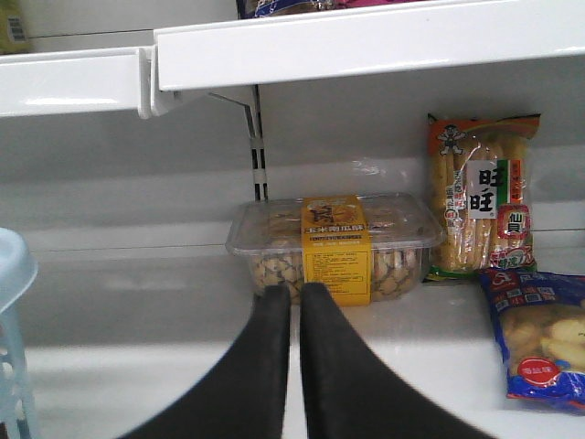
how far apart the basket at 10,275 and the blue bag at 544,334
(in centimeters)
41.2 cm.
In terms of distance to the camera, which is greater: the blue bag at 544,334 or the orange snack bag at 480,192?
The orange snack bag.
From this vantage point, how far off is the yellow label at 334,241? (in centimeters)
47.9 cm.
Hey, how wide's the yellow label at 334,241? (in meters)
0.072 m.
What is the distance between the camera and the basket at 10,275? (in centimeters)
23.1 cm.
